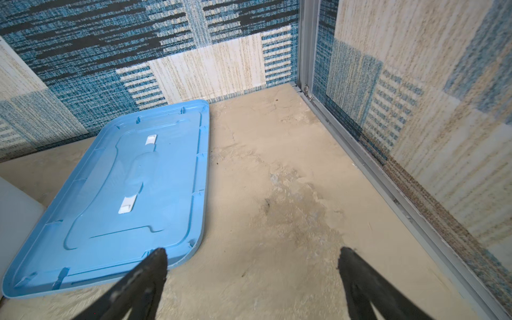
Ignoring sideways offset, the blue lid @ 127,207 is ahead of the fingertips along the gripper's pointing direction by 5.8 inches.
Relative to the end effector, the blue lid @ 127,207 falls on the left.
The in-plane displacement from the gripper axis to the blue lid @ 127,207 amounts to 7.3 inches to the left and 3.7 inches down.
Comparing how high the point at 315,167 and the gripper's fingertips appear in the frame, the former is higher.
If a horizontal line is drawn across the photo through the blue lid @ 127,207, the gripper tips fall below it.
